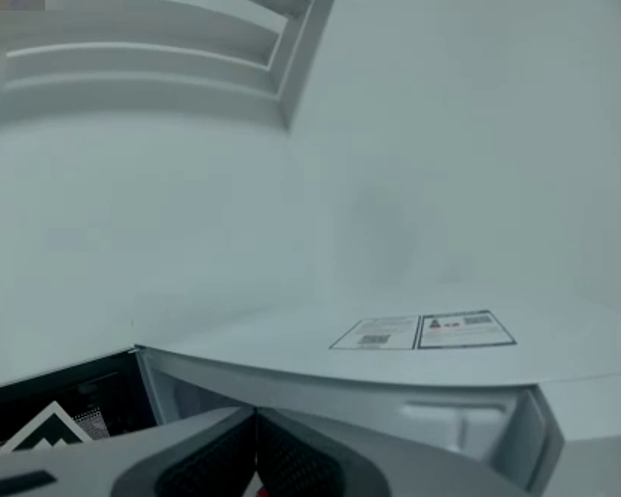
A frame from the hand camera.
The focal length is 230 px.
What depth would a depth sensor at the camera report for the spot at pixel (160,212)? around 0.450 m
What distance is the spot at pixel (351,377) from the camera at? around 0.083 m
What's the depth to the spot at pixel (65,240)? around 0.299 m
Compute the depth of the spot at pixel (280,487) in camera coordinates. around 0.064 m
